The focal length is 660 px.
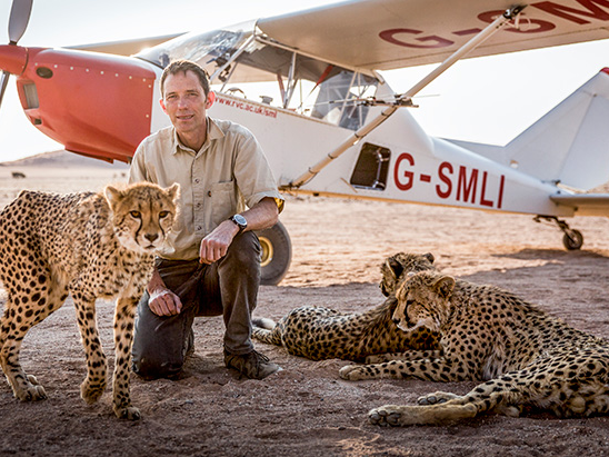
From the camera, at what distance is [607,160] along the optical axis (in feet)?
40.7

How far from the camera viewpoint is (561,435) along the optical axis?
280 centimetres

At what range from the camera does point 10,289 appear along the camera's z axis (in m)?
3.25

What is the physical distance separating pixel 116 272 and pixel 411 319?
1785 mm

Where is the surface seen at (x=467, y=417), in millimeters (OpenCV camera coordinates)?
(723, 840, 2950)

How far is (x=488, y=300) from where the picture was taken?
3.98 m

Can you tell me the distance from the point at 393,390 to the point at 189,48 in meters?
5.27

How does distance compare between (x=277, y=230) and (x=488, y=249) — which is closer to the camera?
(x=277, y=230)

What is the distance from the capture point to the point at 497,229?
17.7 m

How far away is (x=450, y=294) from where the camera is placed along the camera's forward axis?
157 inches

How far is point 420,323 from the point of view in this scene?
153 inches

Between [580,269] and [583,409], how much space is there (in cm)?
650

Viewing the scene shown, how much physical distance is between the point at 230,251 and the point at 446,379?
1.41 meters

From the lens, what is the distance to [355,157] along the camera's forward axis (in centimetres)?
829

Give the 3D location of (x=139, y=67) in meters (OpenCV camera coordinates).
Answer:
(-1.75, -1.71, 6.95)

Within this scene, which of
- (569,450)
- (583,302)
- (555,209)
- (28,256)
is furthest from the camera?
(555,209)

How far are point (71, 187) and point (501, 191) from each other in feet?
112

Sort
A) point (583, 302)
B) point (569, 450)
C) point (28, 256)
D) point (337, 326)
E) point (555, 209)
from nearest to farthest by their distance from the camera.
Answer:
point (569, 450) < point (28, 256) < point (337, 326) < point (583, 302) < point (555, 209)

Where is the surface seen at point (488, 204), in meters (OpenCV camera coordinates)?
(2.75, -0.37, 9.96)

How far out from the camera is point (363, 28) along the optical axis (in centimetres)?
741

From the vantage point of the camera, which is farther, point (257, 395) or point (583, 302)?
point (583, 302)

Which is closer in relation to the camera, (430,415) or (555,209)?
(430,415)

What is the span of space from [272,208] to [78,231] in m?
1.19
